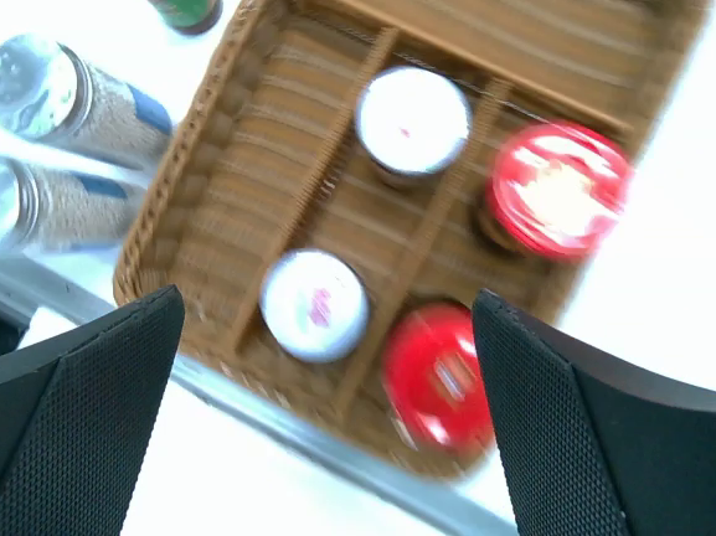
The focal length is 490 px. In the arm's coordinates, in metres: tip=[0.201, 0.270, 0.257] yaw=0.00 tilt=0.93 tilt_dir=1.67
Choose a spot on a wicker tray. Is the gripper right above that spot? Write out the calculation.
Wicker tray: pixel (576, 30)
Where the gripper would land: (366, 282)
Offset right in the image ≈ 0.152 m
Offset up in the image ≈ 0.190 m
Image right, in the arm's axes = (cos(yaw), sin(yaw)) = (cos(0.00), sin(0.00)) = (1.000, 0.000)
Image up, in the arm's axes = (-sin(yaw), cos(yaw)) = (0.000, 1.000)
Move = offset right × image right + offset up × image up = 0.152 × (1.000, 0.000) + 0.190 × (0.000, 1.000) = (0.152, 0.190) m
Goal = tip + move = (0.201, 0.270) + (0.152, 0.190) = (0.353, 0.460) m
Distance to move = √(0.152² + 0.190²) = 0.243 m
Lined up (within 0.02 m)? 0.243 ≥ 0.02, so no
